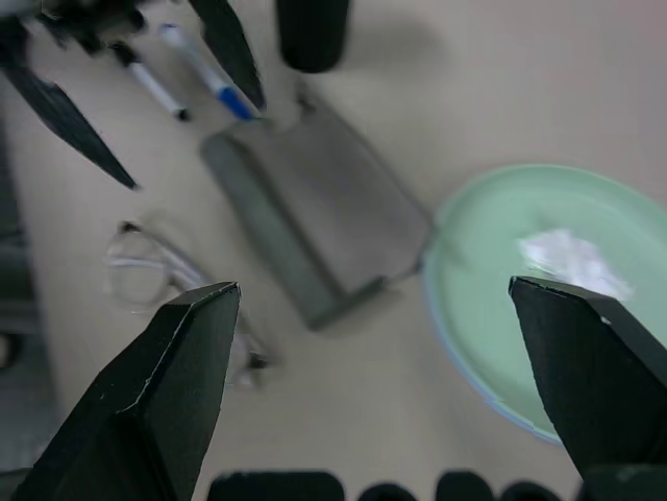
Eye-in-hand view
Prompt: From where this photo was taken, how far away is the point at [475, 278]?
(1) 0.267 m
(2) 0.143 m
Response: (1) 0.267 m

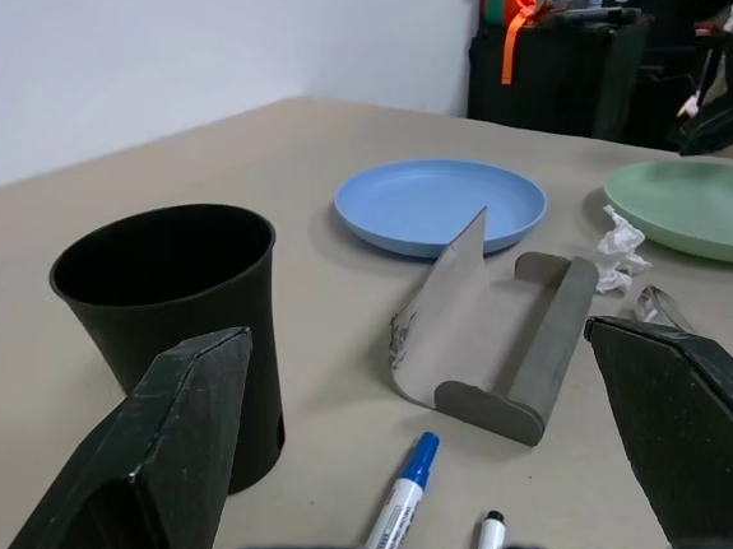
Prompt: From where this photo was taken, how far away is the point at [335, 103]?
(1) 1.722 m
(2) 2.503 m
(3) 1.185 m
(4) 0.816 m
Response: (4) 0.816 m

